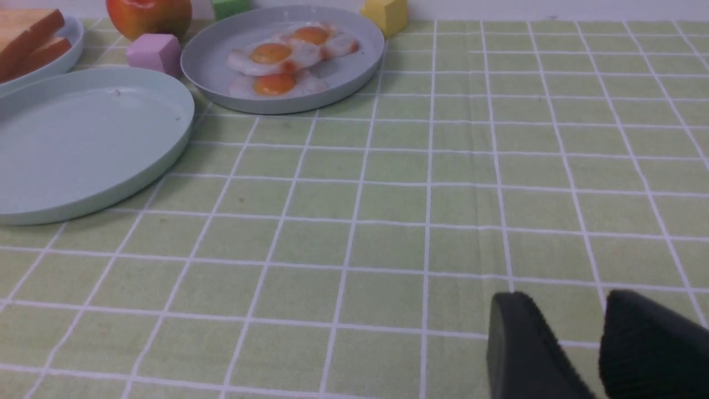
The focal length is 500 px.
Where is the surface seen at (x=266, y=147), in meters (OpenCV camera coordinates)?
(-0.077, -0.048, 0.391)

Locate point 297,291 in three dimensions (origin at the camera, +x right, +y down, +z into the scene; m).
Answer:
(-0.039, 0.048, 0.288)

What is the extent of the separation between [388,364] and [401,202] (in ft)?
0.392

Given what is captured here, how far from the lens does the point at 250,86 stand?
0.445 m

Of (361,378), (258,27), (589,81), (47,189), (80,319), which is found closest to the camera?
(361,378)

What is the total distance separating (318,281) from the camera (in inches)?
11.54

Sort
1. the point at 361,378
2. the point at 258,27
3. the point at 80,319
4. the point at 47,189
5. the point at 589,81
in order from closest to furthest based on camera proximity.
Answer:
the point at 361,378 → the point at 80,319 → the point at 47,189 → the point at 589,81 → the point at 258,27

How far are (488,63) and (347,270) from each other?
274 mm

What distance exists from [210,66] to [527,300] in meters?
0.441

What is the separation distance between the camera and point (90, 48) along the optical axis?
1.744ft

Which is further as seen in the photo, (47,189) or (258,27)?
(258,27)

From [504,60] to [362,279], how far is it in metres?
0.287

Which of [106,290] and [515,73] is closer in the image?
[106,290]

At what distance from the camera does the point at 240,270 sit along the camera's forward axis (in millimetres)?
302

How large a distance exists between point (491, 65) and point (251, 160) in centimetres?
24.1

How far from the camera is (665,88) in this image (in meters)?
0.424

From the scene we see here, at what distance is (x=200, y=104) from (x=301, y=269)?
21.7 cm

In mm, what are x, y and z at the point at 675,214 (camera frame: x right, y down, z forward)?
(196, 4, 318)

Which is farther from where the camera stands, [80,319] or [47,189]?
[47,189]

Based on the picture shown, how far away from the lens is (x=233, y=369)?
25.4cm

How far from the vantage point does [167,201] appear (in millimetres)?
350

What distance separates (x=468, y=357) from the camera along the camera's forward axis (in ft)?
0.831

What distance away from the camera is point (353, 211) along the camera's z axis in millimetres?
334
